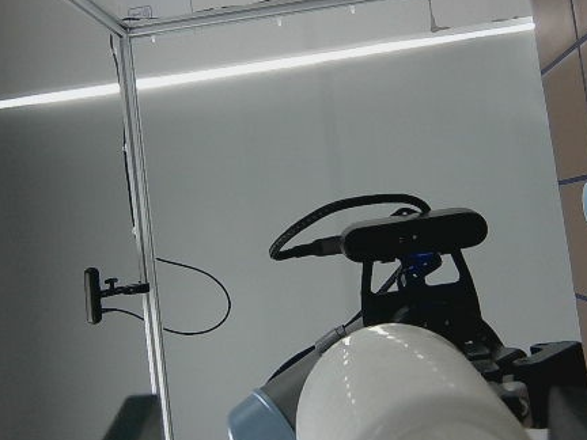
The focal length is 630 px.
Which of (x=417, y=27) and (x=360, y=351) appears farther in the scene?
(x=417, y=27)

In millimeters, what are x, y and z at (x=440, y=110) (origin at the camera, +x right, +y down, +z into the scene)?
(540, -400, 2267)

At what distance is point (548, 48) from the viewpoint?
125.8 cm

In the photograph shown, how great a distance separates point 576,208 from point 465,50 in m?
1.165

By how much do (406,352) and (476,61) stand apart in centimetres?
221.4

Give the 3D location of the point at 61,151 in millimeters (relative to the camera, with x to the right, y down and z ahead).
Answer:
(-908, -270, 2474)

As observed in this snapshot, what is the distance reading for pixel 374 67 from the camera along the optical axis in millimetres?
2300

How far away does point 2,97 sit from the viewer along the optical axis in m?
2.511

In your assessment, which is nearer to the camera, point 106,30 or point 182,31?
point 106,30

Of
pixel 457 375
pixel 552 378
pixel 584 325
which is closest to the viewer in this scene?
pixel 457 375

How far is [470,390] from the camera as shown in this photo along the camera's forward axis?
0.184m

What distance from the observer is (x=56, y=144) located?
2478 mm

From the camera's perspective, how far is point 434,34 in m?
2.258

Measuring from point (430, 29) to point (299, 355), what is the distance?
1.997 meters

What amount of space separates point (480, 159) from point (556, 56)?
3.443ft

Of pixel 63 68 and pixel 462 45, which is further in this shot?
pixel 63 68

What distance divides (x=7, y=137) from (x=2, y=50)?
0.353 m

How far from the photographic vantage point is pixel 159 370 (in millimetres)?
1382

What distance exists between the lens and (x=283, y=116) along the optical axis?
235.3 cm

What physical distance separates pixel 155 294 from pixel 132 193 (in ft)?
0.730

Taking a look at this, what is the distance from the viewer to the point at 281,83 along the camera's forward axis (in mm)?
2353

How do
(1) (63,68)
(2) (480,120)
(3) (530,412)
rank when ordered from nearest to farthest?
(3) (530,412) → (2) (480,120) → (1) (63,68)

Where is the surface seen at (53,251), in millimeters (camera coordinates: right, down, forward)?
(-933, 122, 2485)
